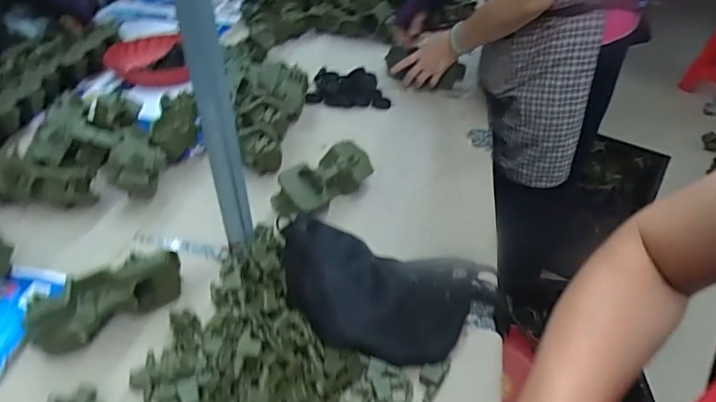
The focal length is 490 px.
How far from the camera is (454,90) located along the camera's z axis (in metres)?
1.149

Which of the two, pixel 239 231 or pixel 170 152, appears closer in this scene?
pixel 239 231

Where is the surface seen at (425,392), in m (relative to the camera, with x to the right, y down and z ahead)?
(0.078, 0.221, 0.563)

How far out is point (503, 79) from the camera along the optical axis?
1.051 metres

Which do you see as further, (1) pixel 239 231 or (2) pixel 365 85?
(2) pixel 365 85

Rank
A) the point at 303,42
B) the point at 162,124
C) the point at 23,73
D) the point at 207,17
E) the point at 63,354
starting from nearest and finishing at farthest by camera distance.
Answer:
the point at 207,17 < the point at 63,354 < the point at 162,124 < the point at 23,73 < the point at 303,42

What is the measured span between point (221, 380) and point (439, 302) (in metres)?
0.265

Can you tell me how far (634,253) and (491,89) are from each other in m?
0.798

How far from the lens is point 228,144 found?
598 mm

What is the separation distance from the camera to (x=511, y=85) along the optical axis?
1036mm

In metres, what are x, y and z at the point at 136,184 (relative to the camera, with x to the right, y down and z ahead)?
(-0.356, -0.027, 0.786)

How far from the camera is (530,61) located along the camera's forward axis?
3.258 feet

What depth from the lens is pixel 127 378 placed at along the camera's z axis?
56.6 cm

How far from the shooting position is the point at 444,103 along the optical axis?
1.107 m

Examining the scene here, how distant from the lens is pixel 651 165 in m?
1.618

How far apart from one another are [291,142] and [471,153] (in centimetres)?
36.5

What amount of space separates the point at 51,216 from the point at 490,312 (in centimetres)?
70.9

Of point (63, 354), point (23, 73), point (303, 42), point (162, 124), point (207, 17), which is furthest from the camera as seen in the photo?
point (303, 42)

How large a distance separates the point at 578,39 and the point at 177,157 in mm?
791

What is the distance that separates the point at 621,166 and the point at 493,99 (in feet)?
2.630

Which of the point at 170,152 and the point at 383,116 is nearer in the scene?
the point at 170,152

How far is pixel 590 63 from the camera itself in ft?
3.127

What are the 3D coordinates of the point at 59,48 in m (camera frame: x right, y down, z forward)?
(-0.727, -0.372, 1.190)
